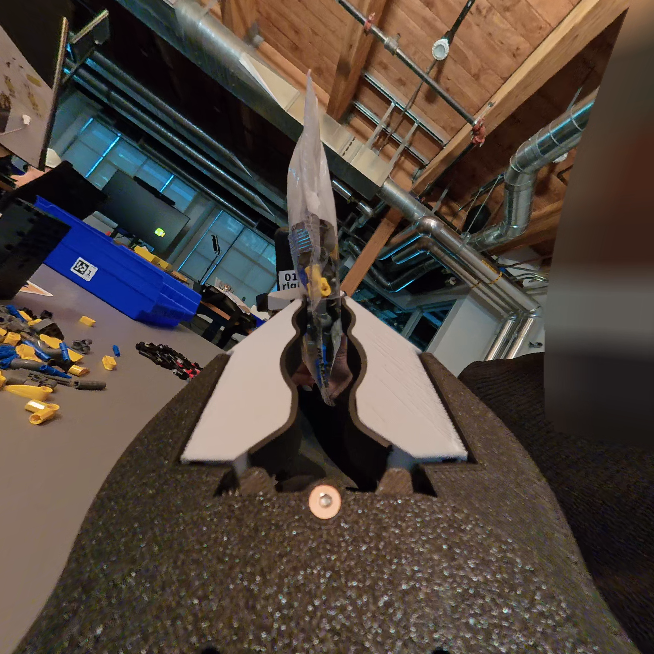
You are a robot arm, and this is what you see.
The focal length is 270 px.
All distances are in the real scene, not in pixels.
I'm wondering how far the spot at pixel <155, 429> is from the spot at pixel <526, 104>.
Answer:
The 3D distance between the spot at pixel <526, 104> and the spot at pixel <155, 429> comes to 10.6 feet.
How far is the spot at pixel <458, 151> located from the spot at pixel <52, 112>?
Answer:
The distance from the spot at pixel <458, 151> to the spot at pixel <52, 112> is 9.5 feet.
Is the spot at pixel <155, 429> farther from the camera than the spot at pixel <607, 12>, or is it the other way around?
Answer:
Of the two, the spot at pixel <155, 429> and the spot at pixel <607, 12>, the farther is the spot at pixel <607, 12>.
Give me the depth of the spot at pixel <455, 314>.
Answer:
Looking through the camera, the spot at pixel <455, 314> is about 10.8 feet away.
